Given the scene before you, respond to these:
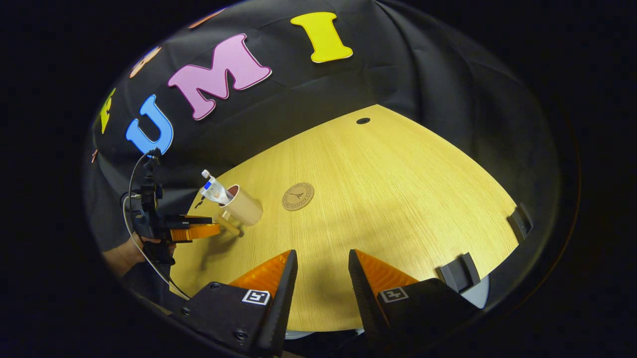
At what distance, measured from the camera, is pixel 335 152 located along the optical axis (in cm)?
46.9

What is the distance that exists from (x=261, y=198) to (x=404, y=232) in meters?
0.388

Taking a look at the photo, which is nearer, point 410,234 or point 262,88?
point 410,234

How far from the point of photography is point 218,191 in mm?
317

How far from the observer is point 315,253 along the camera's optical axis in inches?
10.50

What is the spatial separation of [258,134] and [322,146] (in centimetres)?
31.2

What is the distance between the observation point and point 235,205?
33.6 centimetres

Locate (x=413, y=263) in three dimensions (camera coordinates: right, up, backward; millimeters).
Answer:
(143, -138, -182)

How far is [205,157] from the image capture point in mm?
630

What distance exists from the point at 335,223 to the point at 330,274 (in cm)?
11.3

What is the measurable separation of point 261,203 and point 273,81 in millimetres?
488

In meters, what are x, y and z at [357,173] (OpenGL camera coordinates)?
(0.092, 0.026, -0.371)

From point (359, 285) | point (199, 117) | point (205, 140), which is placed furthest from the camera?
point (205, 140)

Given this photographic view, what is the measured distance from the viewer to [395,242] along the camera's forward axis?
223 millimetres

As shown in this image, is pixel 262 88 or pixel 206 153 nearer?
pixel 262 88

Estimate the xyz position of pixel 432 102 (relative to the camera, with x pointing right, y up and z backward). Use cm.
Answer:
(47.6, 38.7, -45.9)

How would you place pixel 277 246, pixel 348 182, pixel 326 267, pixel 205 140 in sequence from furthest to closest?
pixel 205 140, pixel 348 182, pixel 277 246, pixel 326 267

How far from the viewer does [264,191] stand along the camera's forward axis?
472mm

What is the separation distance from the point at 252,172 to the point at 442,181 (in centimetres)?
62.0

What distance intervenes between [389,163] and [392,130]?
0.569 ft

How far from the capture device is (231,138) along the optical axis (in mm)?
604

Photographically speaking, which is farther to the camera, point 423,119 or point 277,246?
point 423,119

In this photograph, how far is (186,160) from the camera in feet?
1.959
